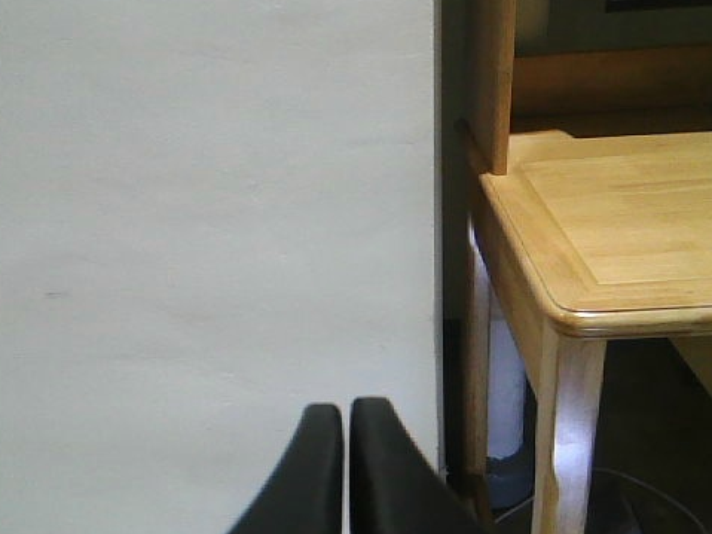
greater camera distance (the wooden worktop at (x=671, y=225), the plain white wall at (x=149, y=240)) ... plain white wall
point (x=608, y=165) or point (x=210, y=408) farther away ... point (x=210, y=408)
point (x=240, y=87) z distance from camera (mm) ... 753
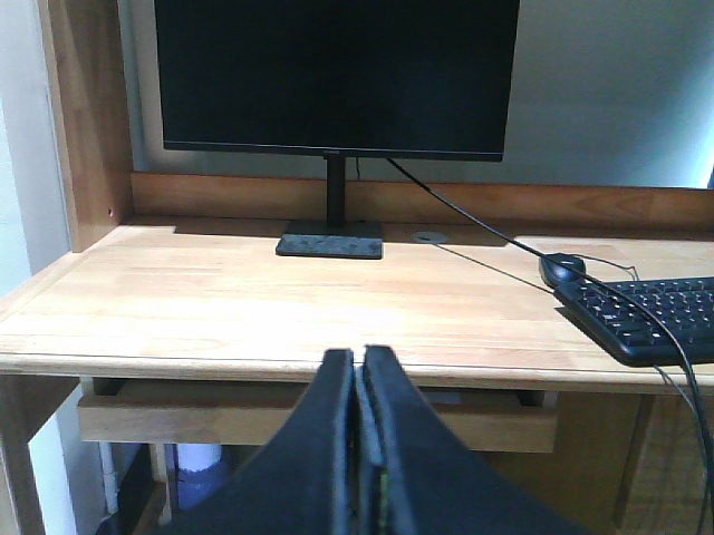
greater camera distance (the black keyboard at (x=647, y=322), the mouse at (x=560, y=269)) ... mouse
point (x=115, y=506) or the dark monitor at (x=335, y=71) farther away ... point (x=115, y=506)
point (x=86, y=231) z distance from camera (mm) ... 868
